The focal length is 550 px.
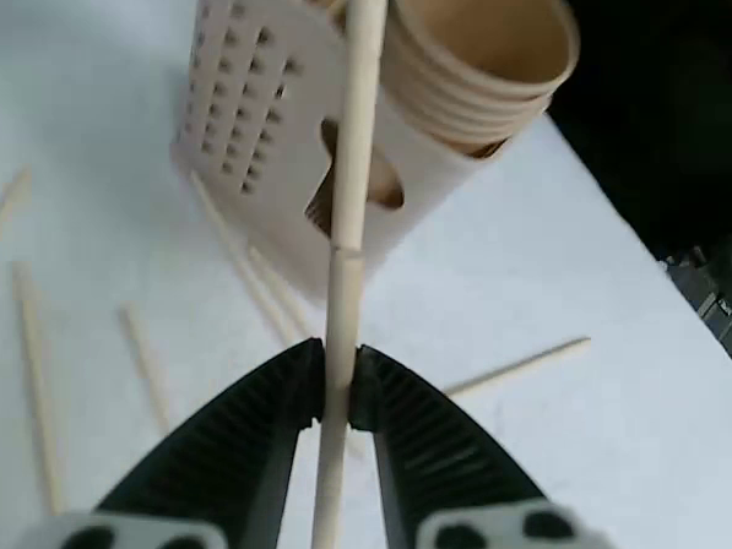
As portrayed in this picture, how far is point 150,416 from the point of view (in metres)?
0.277

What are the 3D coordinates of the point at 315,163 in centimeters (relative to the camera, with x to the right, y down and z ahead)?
(-2.3, -5.1, 25.7)

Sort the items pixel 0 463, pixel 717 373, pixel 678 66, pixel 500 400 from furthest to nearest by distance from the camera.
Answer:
pixel 678 66 → pixel 717 373 → pixel 500 400 → pixel 0 463

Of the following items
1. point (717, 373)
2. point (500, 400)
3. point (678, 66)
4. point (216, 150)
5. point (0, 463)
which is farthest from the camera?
point (678, 66)

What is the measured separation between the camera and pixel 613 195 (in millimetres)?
708

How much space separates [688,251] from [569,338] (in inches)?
16.54

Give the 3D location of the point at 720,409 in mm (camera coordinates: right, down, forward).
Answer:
(272, 104, 419)

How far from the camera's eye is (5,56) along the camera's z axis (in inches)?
12.58

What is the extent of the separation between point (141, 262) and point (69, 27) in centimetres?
15.9

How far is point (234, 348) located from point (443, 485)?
0.232m

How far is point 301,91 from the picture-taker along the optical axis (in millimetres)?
231

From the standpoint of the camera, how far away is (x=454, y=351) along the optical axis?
1.163 ft

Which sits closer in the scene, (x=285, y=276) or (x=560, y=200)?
(x=285, y=276)

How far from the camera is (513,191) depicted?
1.416ft

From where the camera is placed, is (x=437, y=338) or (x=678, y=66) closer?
(x=437, y=338)

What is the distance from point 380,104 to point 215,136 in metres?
0.122

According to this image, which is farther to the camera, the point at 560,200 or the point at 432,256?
the point at 560,200

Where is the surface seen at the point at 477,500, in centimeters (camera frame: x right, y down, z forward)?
(1.7, 3.5, 8.5)

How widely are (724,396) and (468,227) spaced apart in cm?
24.4

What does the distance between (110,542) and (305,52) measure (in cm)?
18.8

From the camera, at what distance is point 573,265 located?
1.393ft

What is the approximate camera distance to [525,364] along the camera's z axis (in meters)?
0.370

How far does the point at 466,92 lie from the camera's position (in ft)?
0.612
